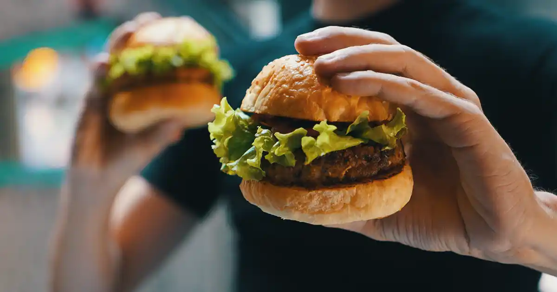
What's the distance from my viewpoint to the beef patty at x=338, y=167? In m, please. Return JSON.

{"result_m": 0.358}

How far does the curly lettuce at x=281, y=146 lie from the point of view of this shot? In m, please. Return JSON.

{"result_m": 0.344}

Where along the depth axis is the bottom bun at x=332, y=200, counting from the camera? In m, please. Return JSON.

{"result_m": 0.352}

How far apart, point to point, are the top bun at x=306, y=95 and the beef patty at x=338, y=167? In m, please. Return JSON.

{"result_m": 0.048}

Depth of the top bun at x=306, y=95 from the viewer? In m, please. Return JSON.

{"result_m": 0.350}

